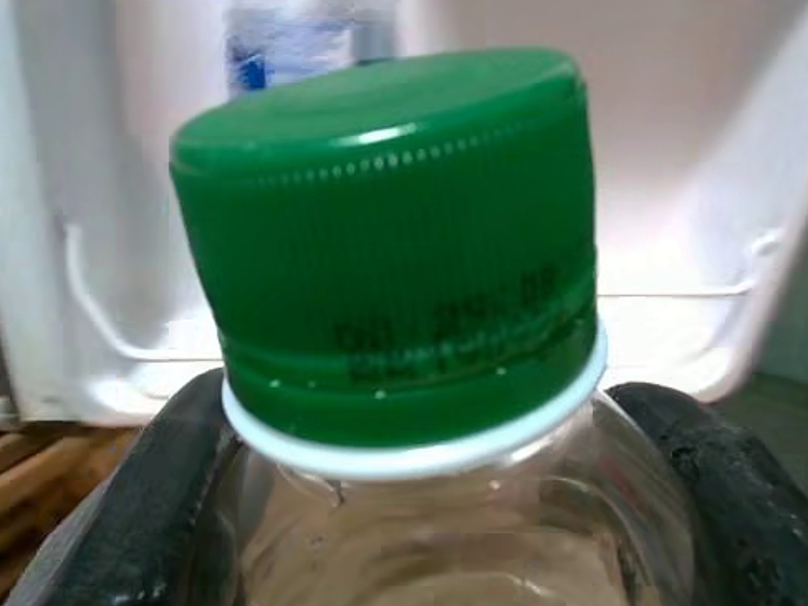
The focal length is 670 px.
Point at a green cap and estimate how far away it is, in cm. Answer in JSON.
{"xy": [389, 216], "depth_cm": 5.3}
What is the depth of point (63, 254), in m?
0.286
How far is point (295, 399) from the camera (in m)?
0.061
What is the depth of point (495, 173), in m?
0.054
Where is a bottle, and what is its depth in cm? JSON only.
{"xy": [312, 12], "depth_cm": 23.5}
